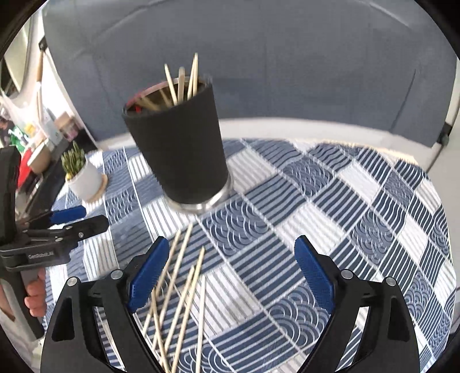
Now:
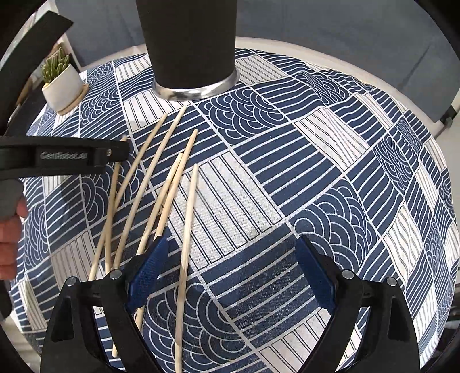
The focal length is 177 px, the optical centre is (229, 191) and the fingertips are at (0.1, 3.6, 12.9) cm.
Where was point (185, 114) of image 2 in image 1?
[193, 231]
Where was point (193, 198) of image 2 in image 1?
[203, 297]
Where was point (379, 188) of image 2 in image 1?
[351, 267]
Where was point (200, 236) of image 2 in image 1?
[209, 320]
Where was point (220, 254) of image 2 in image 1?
[221, 330]
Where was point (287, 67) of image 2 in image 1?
[276, 160]
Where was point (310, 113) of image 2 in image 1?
[292, 215]
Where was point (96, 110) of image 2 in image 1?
[120, 210]
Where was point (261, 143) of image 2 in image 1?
[249, 254]
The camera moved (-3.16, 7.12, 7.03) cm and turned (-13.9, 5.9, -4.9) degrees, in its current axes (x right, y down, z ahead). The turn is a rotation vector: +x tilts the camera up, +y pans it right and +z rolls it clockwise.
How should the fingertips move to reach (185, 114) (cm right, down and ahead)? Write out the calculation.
In image 1: (193, 231)
Lens distortion: too large to triangulate
Estimated depth ≈ 16.9 cm
Right of the camera ≈ -4.6 cm
Down from the camera ≈ -8.1 cm
Offset = (right, down, depth) − fingertips = (-4.6, -8.1, 16.9) − (0.1, 3.6, 12.9) = (-4.7, -11.7, 4.0) cm
Would closing now pinch that exact spot? no
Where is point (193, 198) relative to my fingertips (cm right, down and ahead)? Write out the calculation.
In image 1: (203, 297)
Lens distortion: too large to triangulate
Estimated depth ≈ 13.3 cm
Right of the camera = (x − centre x) × depth / focal length = (193 − 229) × 13.3 / 177 = -2.7 cm
Down from the camera = (y − centre y) × depth / focal length = (198 − 191) × 13.3 / 177 = 0.5 cm
Offset = (right, down, depth) − fingertips = (-2.7, 0.5, 13.3) − (0.1, 3.6, 12.9) = (-2.8, -3.1, 0.4) cm
Would closing now pinch that exact spot? no
